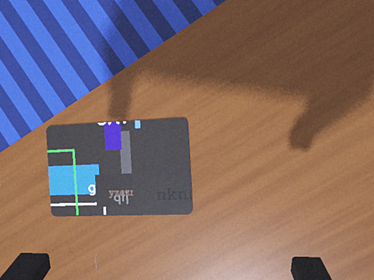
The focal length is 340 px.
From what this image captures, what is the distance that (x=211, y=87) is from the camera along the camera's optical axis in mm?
184

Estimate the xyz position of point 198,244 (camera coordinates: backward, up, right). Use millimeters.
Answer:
(-188, -58, 7)

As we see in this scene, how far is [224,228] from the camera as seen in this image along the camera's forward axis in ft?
0.61

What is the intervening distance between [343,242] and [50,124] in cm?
17.7

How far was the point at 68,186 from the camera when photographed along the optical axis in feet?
0.66

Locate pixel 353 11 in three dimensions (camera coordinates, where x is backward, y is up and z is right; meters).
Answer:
(-0.168, 0.066, 0.085)

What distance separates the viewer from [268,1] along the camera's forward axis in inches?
6.95

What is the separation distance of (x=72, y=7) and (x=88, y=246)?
0.462ft

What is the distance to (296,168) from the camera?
6.92 inches

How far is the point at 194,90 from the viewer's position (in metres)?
0.19

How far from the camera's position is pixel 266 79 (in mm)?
178

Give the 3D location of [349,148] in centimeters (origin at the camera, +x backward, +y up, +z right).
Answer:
(-17.0, -0.5, 8.4)

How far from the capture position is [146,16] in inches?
7.53

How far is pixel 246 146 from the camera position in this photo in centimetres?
18.1

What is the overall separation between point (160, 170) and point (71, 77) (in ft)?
0.25
